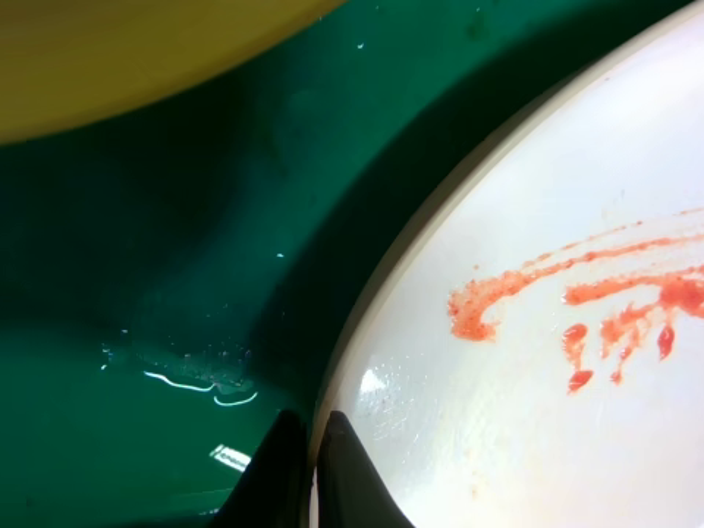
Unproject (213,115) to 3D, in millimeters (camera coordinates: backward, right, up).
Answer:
(-75, -22, 24)

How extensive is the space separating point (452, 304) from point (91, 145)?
70mm

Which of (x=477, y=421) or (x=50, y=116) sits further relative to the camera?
(x=477, y=421)

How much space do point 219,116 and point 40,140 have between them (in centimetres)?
2.7

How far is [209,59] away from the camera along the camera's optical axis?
0.070 metres

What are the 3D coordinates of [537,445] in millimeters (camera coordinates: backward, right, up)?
(-118, 44, -44)

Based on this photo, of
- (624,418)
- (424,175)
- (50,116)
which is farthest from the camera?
(624,418)

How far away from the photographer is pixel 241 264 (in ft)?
0.285

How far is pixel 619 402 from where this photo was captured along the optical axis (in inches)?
4.72

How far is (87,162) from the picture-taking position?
7.2 cm

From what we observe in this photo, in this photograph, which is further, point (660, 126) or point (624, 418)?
point (624, 418)

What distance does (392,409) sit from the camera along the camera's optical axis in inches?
4.01

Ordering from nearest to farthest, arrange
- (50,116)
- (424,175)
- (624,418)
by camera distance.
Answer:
1. (50,116)
2. (424,175)
3. (624,418)

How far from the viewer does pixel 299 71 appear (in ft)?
0.250

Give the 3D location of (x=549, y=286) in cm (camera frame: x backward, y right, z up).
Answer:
(-9.9, 3.9, -0.5)

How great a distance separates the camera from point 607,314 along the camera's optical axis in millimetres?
106

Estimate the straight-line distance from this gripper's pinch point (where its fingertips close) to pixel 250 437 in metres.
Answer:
0.017

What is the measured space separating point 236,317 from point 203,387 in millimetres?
18

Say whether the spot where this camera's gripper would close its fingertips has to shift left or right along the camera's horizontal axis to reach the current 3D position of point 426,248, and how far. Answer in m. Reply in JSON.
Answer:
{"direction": "right", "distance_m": 0.023}

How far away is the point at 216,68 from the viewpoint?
0.071 metres

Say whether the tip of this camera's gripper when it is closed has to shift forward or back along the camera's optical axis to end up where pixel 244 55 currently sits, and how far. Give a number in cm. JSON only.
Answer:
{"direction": "back", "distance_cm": 2.3}

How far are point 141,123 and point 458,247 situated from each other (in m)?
0.059

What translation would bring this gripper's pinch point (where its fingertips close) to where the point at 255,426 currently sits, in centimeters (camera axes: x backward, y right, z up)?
(-0.8, -1.1, -0.1)

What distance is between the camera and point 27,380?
8.7 centimetres

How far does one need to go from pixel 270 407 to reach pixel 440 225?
0.052 metres

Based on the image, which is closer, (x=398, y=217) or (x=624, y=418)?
(x=398, y=217)
